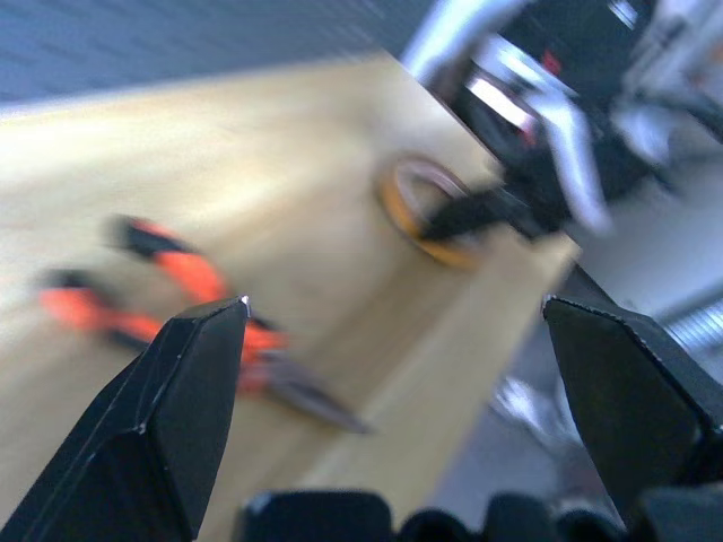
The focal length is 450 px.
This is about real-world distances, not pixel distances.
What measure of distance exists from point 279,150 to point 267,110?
48 millimetres

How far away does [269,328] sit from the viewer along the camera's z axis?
0.253 meters

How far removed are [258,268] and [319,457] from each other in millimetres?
118

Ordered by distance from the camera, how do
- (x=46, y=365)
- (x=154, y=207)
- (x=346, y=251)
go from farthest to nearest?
(x=346, y=251), (x=154, y=207), (x=46, y=365)

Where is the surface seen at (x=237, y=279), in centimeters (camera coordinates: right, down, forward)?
(-7.4, 0.3, 26.4)

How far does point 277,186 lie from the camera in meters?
0.329

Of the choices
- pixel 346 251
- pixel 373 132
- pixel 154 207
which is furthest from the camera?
pixel 373 132

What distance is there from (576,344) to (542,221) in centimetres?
21.1

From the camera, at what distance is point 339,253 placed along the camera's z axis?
1.051ft

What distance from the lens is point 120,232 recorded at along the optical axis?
0.240 meters

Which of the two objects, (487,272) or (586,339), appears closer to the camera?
(586,339)

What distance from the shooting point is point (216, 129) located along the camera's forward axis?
1.088 feet

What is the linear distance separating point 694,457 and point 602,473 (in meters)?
0.024

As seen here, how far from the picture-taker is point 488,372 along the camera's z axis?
32.8cm

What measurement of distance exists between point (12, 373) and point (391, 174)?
1.013 ft

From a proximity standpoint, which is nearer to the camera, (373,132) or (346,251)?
(346,251)

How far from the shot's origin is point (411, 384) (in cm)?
28.7

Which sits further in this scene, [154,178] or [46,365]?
[154,178]

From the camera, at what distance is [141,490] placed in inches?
2.42

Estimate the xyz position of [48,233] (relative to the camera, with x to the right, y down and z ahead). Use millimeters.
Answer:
(-159, -21, 222)

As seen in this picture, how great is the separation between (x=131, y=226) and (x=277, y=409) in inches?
4.88

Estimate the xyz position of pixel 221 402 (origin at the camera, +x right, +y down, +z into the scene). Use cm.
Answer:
(-2.7, 2.5, 8.6)

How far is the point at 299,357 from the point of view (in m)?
0.254
